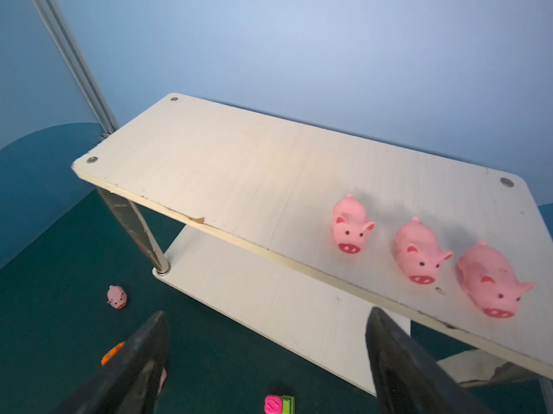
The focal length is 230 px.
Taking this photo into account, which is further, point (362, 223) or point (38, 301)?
point (38, 301)

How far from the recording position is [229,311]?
0.453 meters

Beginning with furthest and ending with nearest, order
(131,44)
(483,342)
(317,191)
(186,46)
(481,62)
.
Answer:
(131,44) → (186,46) → (481,62) → (317,191) → (483,342)

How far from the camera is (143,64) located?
50.6 cm

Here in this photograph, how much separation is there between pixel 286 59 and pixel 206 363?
54.5 cm

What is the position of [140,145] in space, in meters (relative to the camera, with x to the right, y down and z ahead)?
(-0.181, -0.077, 0.291)

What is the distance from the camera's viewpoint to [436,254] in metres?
0.188

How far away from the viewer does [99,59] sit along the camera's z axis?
54.7 cm

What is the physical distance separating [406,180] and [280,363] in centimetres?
38.8

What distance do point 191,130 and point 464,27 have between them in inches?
14.75

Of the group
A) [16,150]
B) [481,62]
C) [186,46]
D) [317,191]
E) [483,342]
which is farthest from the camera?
[16,150]

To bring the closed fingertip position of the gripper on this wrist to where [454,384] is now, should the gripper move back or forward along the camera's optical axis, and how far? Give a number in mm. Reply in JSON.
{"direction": "back", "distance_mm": 29}

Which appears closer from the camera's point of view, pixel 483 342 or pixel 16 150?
pixel 483 342

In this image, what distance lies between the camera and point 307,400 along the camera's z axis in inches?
17.24

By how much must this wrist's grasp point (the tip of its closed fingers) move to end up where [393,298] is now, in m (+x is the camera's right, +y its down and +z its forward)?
(0.097, 0.022, 0.095)

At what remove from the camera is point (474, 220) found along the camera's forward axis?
242 millimetres

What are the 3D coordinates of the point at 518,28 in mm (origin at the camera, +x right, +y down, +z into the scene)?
(288, -200, 282)

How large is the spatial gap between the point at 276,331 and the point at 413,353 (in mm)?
399

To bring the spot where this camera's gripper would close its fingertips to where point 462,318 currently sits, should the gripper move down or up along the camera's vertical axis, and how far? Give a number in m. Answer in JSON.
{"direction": "down", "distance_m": 0.032}

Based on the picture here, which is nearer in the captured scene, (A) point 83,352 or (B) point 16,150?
(A) point 83,352

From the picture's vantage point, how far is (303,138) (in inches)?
12.45

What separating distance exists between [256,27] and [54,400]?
2.311 ft

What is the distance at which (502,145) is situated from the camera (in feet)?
1.241

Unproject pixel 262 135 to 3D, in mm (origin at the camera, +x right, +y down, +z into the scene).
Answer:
(-20, -95, 317)

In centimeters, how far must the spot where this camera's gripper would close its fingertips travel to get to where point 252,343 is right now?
44.1

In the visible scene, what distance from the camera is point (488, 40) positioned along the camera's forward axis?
0.978 feet

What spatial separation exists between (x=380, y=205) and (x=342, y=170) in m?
0.057
